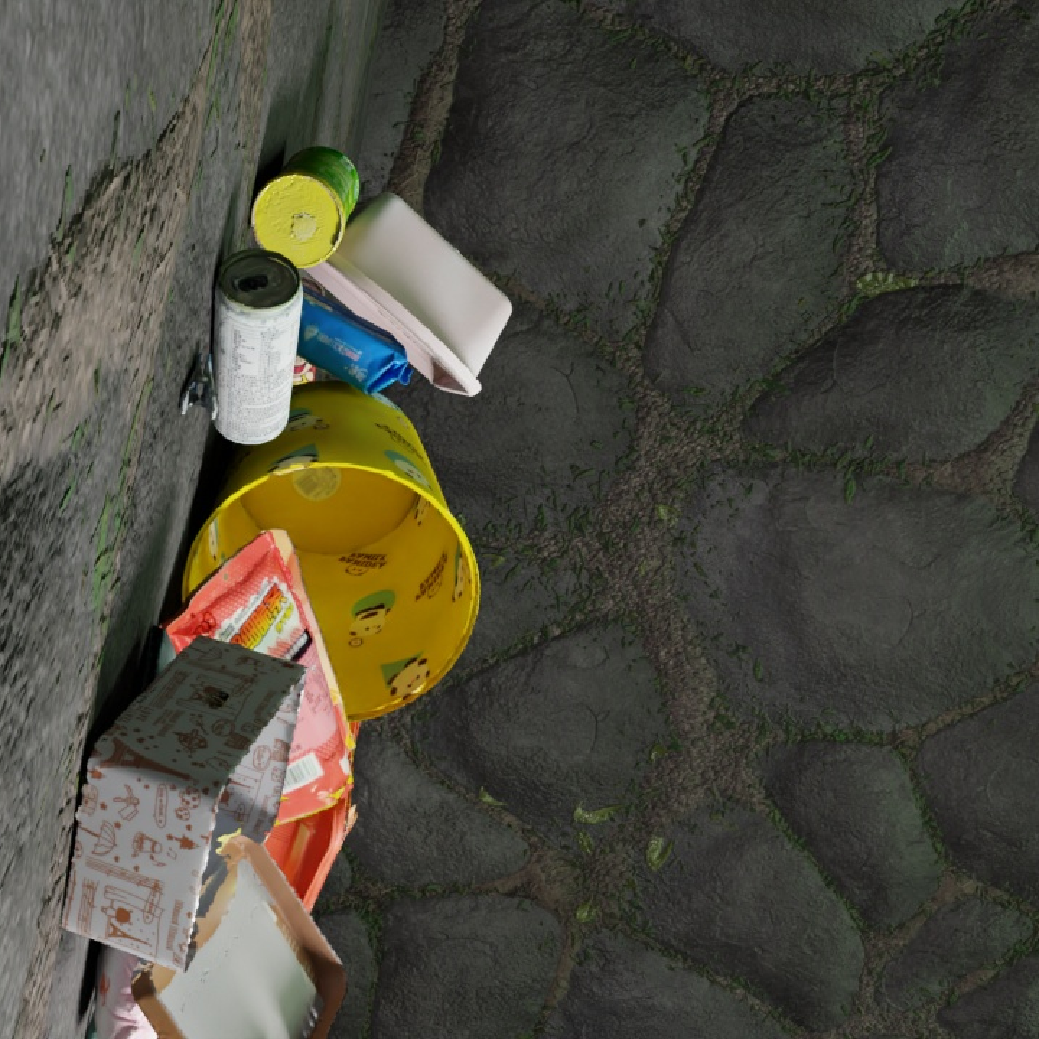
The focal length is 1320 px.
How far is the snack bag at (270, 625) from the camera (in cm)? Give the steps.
Edges: (223, 563), (308, 817)
Physical span across the line of sight ≈ 20.2 cm
Apparent span = √((308 - 223)² + (817 - 563)²) = 268 px
Distance = focal length · physical span / apparent span = 1320 · 20.2 / 268 = 99.5 cm
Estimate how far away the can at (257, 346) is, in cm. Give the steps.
Edges: (261, 248), (251, 445)
Physical span across the line of sight ≈ 13.6 cm
Apparent span = √((261 - 251)² + (445 - 248)²) = 197 px
Distance = focal length · physical span / apparent span = 1320 · 13.6 / 197 = 91.1 cm
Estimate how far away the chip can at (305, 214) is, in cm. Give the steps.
Edges: (337, 149), (279, 254)
Physical span across the line of sight ≈ 9.9 cm
Apparent span = √((337 - 279)² + (254 - 149)²) = 120 px
Distance = focal length · physical span / apparent span = 1320 · 9.9 / 120 = 108.9 cm
